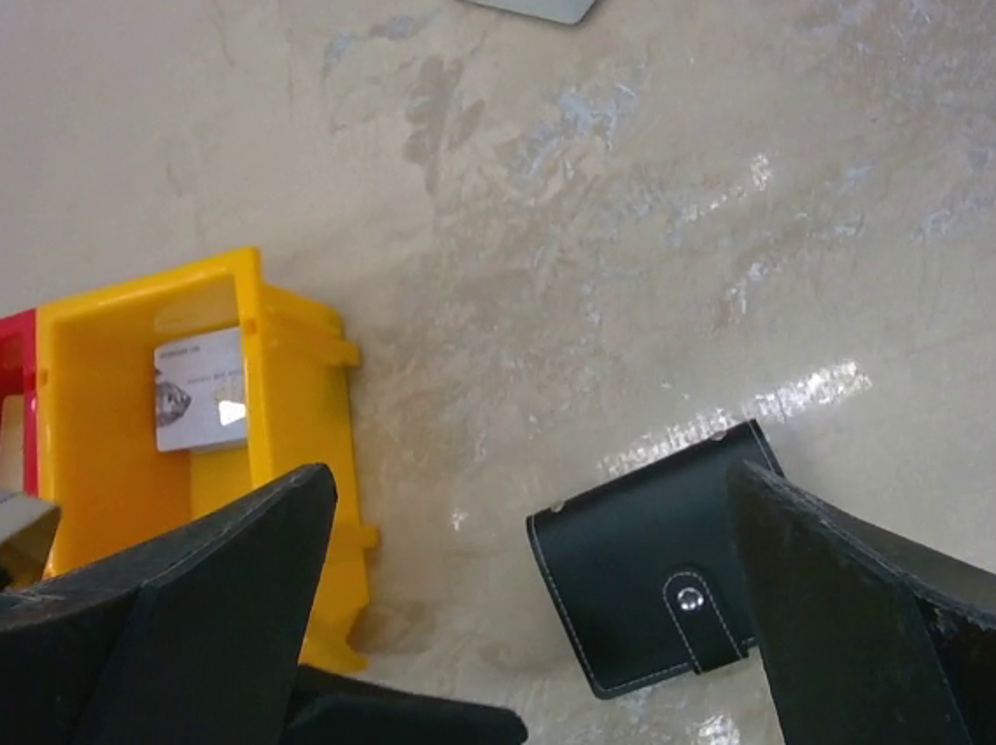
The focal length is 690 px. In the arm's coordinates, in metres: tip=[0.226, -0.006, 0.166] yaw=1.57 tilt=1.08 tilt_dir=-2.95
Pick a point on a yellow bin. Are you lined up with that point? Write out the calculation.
Yellow bin: pixel (310, 413)
Going straight down, the gripper lands at: (643, 497)
Error right in the image ≈ -0.141 m
Error up in the image ≈ 0.036 m
Image right, in the arm's axes = (cos(yaw), sin(yaw)) = (cos(1.57), sin(1.57)) = (0.001, 1.000)
Image up, in the arm's axes = (-sin(yaw), cos(yaw)) = (-1.000, 0.001)
Move = error right × image right + error up × image up = -0.141 × (0.001, 1.000) + 0.036 × (-1.000, 0.001) = (-0.036, -0.141) m
New position = tip + move = (0.226, -0.006) + (-0.036, -0.141) = (0.190, -0.147) m
Distance to move = √((-0.036)² + (-0.141)²) = 0.146 m
Lined up (within 0.02 m)? 0.146 ≥ 0.02, so no
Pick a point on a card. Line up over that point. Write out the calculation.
Card: pixel (196, 389)
Going straight down, the gripper lands at: (643, 497)
Error right in the image ≈ -0.216 m
Error up in the image ≈ 0.053 m
Image right, in the arm's axes = (cos(yaw), sin(yaw)) = (cos(1.57), sin(1.57)) = (0.001, 1.000)
Image up, in the arm's axes = (-sin(yaw), cos(yaw)) = (-1.000, 0.001)
Move = error right × image right + error up × image up = -0.216 × (0.001, 1.000) + 0.053 × (-1.000, 0.001) = (-0.053, -0.216) m
New position = tip + move = (0.226, -0.006) + (-0.053, -0.216) = (0.173, -0.222) m
Distance to move = √((-0.053)² + (-0.216)²) = 0.222 m
Lined up to begin with (within 0.02 m)? 0.222 ≥ 0.02, so no
